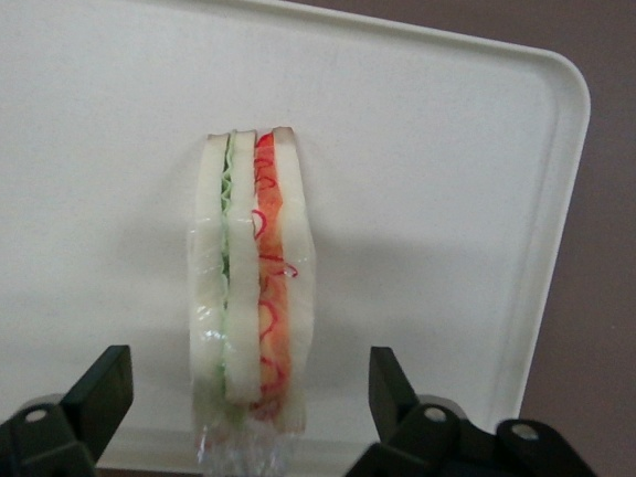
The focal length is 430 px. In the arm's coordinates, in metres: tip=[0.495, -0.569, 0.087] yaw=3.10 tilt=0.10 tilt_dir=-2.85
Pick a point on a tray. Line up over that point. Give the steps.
Tray: pixel (61, 168)
Going straight down, the gripper lands at: (253, 354)
Error right in the picture ≈ -0.098 m
Error up in the picture ≈ 0.070 m
Picture right, in the arm's axes = (cos(yaw), sin(yaw)) = (cos(3.10), sin(3.10)) = (-0.999, 0.042)
Picture up, in the arm's axes = (-sin(yaw), cos(yaw)) = (-0.042, -0.999)
Move = error right × picture right + error up × picture up = -0.098 × (-0.999, 0.042) + 0.070 × (-0.042, -0.999) = (0.095, -0.074) m
Target = tip + move = (0.495, -0.569) + (0.095, -0.074) = (0.590, -0.643) m
Distance to move = √(0.095² + (-0.074)²) = 0.120 m
Lined up to begin with (within 0.02 m)? 0.120 ≥ 0.02, so no
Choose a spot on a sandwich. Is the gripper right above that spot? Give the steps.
Sandwich: pixel (251, 278)
Going straight down, the gripper lands at: (253, 354)
Error right in the picture ≈ 0.000 m
Error up in the picture ≈ 0.028 m
Picture right, in the arm's axes = (cos(yaw), sin(yaw)) = (cos(3.10), sin(3.10)) = (-0.999, 0.042)
Picture up, in the arm's axes = (-sin(yaw), cos(yaw)) = (-0.042, -0.999)
Move = error right × picture right + error up × picture up = 0.000 × (-0.999, 0.042) + 0.028 × (-0.042, -0.999) = (-0.001, -0.028) m
Target = tip + move = (0.495, -0.569) + (-0.001, -0.028) = (0.494, -0.597) m
Distance to move = √((-0.001)² + (-0.028)²) = 0.028 m
Lined up (within 0.02 m)? 0.028 ≥ 0.02, so no
